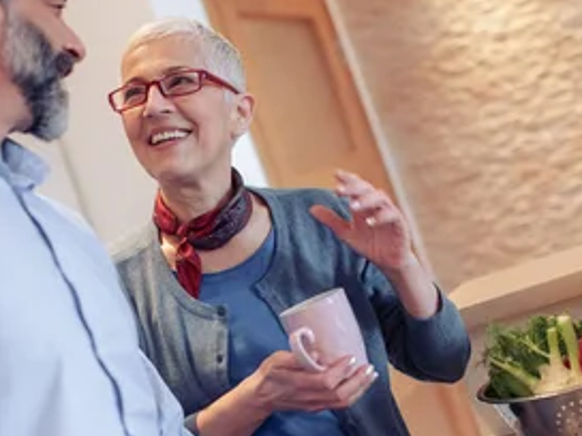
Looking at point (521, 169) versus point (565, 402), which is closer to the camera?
point (565, 402)

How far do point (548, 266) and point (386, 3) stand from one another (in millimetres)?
1914

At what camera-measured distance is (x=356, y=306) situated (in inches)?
59.9

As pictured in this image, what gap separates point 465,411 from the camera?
11.0ft

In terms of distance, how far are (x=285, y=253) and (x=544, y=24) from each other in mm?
2310

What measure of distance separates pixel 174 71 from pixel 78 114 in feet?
3.50

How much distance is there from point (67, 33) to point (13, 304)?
0.29 metres

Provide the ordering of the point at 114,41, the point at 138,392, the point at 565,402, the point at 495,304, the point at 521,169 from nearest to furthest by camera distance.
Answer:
the point at 138,392 < the point at 565,402 < the point at 495,304 < the point at 114,41 < the point at 521,169

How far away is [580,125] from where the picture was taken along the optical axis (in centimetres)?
358

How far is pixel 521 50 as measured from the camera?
3600mm

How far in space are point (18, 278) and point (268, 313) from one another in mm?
596

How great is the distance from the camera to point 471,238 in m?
3.68

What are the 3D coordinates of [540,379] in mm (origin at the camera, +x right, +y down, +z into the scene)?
(292, 190, 1394)

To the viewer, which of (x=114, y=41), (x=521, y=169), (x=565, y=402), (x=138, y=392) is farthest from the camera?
(x=521, y=169)

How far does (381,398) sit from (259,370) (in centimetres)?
28

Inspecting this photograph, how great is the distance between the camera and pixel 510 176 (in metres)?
3.64

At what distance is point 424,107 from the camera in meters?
3.68

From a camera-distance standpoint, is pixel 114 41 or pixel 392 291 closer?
pixel 392 291

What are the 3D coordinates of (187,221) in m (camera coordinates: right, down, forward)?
(-0.13, 0.00, 1.50)

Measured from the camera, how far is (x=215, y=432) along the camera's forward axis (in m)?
1.35

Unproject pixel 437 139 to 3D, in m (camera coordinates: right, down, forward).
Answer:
(0.45, -0.24, 3.68)

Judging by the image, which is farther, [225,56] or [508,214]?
[508,214]

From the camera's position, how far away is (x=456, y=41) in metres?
3.63
